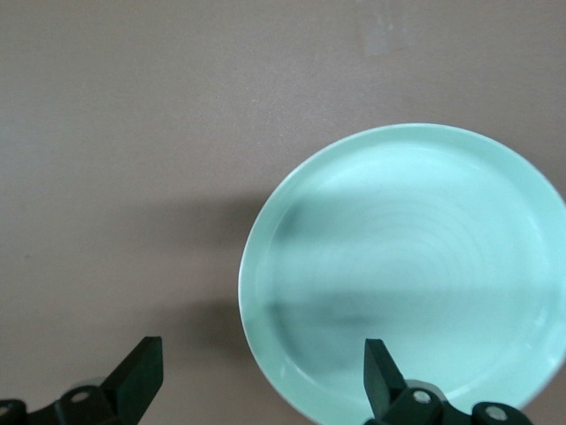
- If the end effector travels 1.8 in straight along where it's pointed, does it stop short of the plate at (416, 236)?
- no
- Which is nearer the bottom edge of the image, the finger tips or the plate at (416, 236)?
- the finger tips
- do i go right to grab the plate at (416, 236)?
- yes
